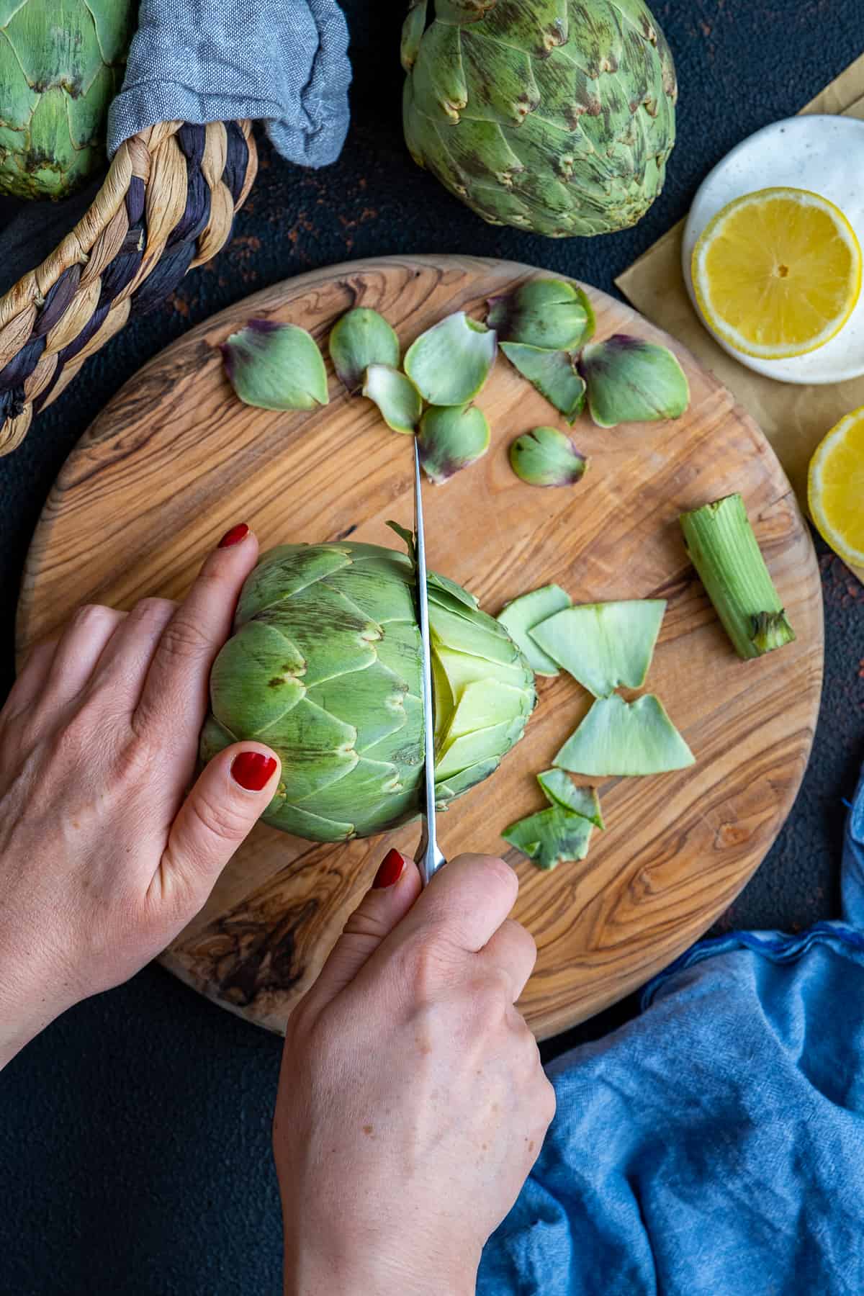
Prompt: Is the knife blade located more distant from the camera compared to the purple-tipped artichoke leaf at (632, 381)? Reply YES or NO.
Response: NO

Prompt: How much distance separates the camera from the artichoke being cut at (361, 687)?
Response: The artichoke being cut at (361, 687) lies at roughly 55.8cm from the camera.

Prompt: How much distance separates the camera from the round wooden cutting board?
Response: The distance from the camera to the round wooden cutting board comes out to 66.8cm.

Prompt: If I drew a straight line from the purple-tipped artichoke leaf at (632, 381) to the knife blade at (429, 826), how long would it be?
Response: A straight line from the purple-tipped artichoke leaf at (632, 381) to the knife blade at (429, 826) would be 20.1cm long.

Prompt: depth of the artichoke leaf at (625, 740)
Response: The camera is separated from the artichoke leaf at (625, 740) by 66.7cm.

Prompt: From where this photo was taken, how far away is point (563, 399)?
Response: From the viewpoint of this photo, point (563, 399) is 66.7cm away.

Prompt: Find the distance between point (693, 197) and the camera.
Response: Point (693, 197) has a depth from the camera of 71.0cm.

